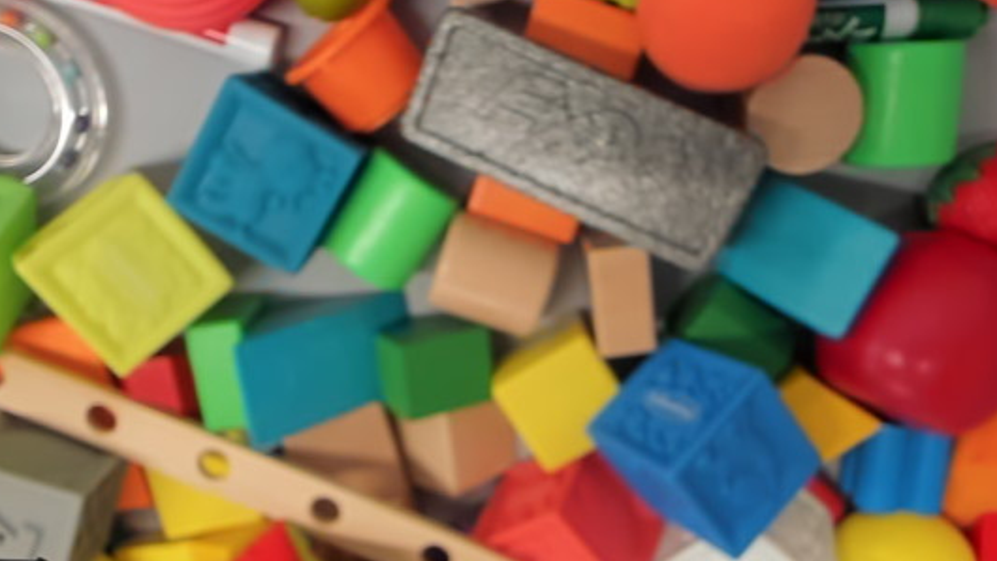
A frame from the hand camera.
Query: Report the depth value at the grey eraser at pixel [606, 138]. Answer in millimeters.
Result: About 349 mm from the camera.
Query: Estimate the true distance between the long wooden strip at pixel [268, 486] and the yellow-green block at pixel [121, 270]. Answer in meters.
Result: ~0.107 m
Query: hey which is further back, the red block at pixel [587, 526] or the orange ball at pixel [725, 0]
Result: The farther one is the red block.
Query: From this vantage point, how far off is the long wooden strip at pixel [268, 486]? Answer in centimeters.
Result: About 40.1 cm.
